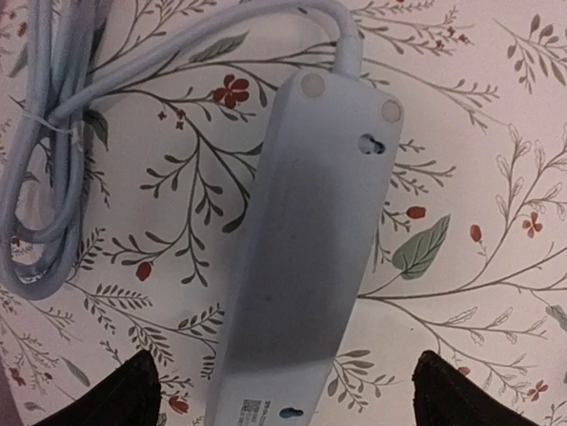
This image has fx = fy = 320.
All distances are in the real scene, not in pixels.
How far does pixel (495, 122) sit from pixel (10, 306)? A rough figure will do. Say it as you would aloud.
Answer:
Thirty-one centimetres.
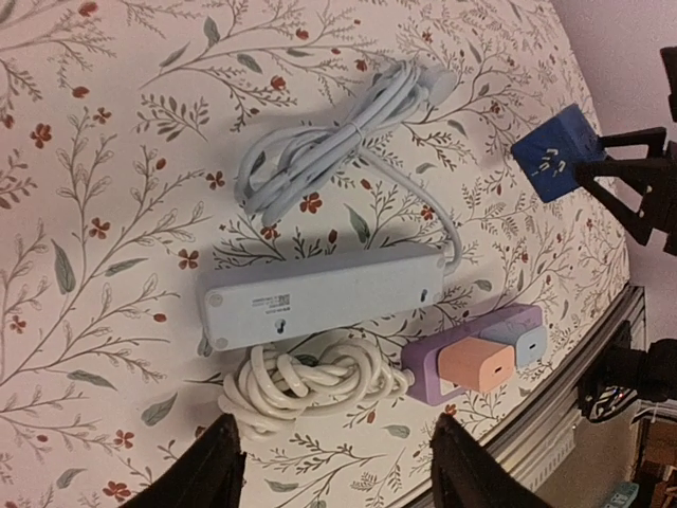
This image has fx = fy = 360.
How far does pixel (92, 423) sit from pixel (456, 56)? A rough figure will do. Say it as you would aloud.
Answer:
Forty-five centimetres.
